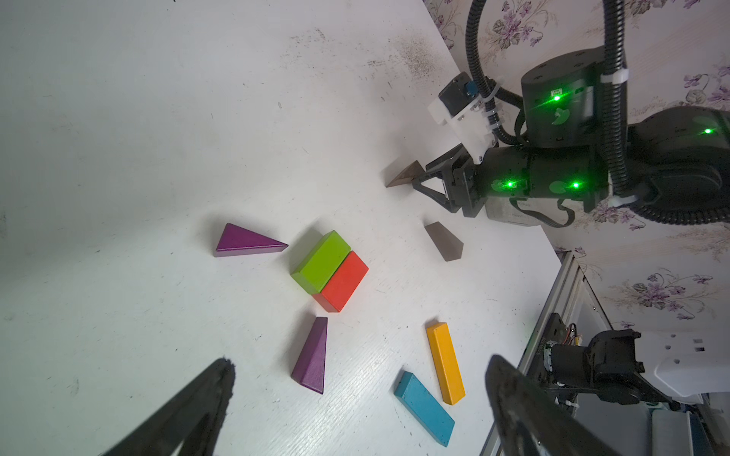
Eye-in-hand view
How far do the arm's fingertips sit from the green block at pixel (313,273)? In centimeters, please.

Estimated at 17.3 cm.

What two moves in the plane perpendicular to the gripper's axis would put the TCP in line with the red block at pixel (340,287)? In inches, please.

The alignment correction needed for the red block at pixel (340,287) in the gripper's own frame is 0.8 in to the left and 3.6 in down.

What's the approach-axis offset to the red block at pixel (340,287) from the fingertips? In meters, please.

Still 0.152 m.

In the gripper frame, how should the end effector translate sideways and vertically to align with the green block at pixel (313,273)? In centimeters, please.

The gripper should go 4.8 cm to the left and 7.1 cm down.

